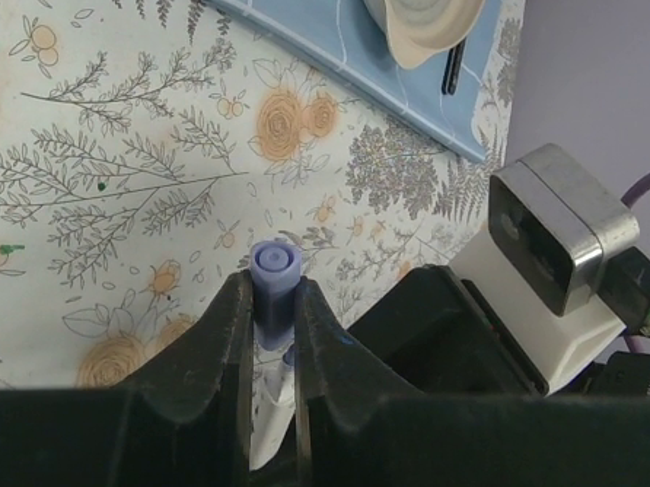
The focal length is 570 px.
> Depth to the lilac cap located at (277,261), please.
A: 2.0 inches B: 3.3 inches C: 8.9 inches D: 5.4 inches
D
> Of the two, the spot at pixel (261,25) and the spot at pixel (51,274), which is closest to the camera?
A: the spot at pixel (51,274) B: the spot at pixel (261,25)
A
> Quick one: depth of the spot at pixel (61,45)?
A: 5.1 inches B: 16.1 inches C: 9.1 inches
C
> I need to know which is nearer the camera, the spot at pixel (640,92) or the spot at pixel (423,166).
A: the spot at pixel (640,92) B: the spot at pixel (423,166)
B
